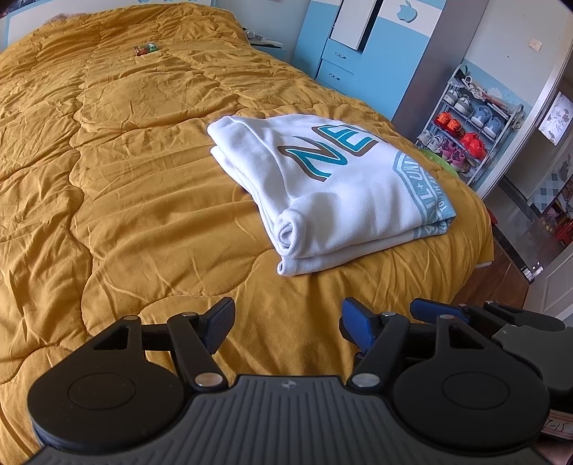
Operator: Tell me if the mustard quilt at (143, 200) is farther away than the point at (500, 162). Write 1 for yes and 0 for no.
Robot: 0
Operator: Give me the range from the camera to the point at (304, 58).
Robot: ~185.9 cm
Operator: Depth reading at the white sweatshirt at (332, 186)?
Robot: ~28.8 cm
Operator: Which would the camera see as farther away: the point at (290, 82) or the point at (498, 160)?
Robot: the point at (498, 160)
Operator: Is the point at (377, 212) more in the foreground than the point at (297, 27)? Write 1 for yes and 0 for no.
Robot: 1
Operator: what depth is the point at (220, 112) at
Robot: ~45.4 cm
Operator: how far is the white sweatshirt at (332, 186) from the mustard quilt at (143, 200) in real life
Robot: ~21.0 cm
